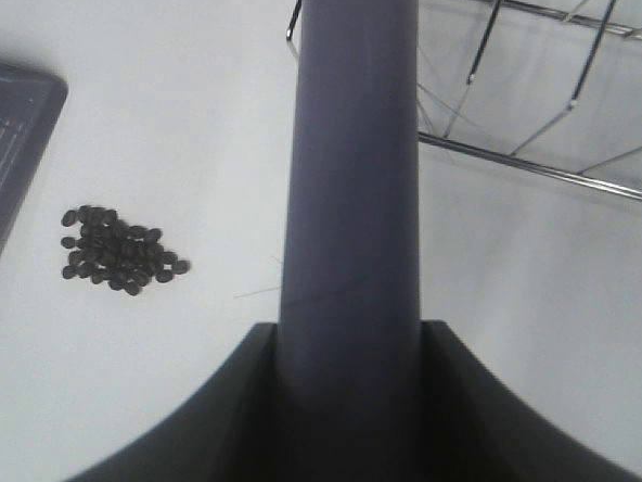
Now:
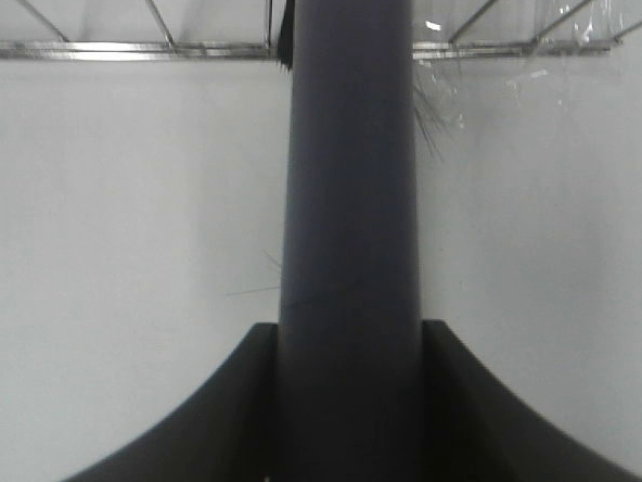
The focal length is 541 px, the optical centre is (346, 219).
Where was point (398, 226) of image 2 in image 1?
moved
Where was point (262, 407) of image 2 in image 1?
on the gripper
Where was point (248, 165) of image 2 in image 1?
[539, 256]
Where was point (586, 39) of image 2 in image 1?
out of view
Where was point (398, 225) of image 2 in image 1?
moved
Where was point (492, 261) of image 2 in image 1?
out of view
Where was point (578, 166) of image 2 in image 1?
out of view
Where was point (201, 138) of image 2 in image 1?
[511, 226]
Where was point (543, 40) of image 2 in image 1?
out of view
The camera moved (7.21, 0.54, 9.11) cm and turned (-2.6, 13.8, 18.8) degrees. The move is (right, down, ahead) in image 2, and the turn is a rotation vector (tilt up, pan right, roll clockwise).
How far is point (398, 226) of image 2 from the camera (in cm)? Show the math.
Match in image 1: it moved, so can't triangulate
Depth by eye ≈ 10.6 cm
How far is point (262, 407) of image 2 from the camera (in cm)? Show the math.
Match in image 1: it moves with the camera, so can't triangulate
Depth by eye ≈ 9.8 cm
